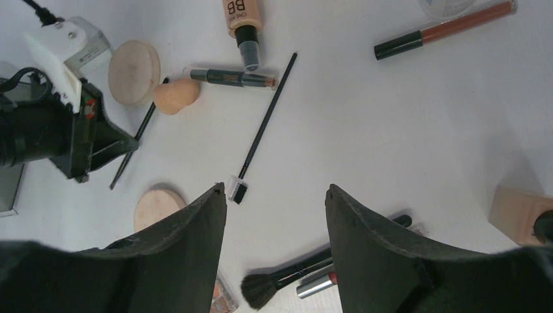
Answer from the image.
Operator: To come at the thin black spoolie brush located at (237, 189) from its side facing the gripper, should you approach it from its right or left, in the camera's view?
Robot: right
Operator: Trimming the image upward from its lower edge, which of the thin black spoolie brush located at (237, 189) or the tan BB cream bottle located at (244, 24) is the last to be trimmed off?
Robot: the tan BB cream bottle
